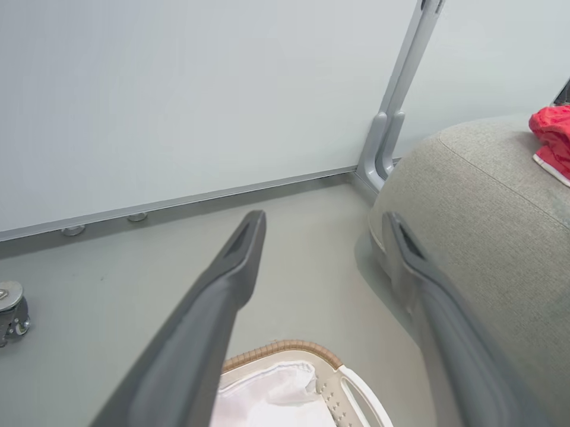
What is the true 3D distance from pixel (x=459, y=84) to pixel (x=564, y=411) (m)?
around 0.785 m
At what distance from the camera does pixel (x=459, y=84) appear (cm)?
around 76.0 cm
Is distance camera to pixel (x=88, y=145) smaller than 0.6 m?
yep
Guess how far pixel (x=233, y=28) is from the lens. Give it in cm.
around 42.7 cm
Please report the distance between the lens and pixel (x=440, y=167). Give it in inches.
around 15.9 in
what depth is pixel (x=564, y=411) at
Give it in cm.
around 30.8 cm
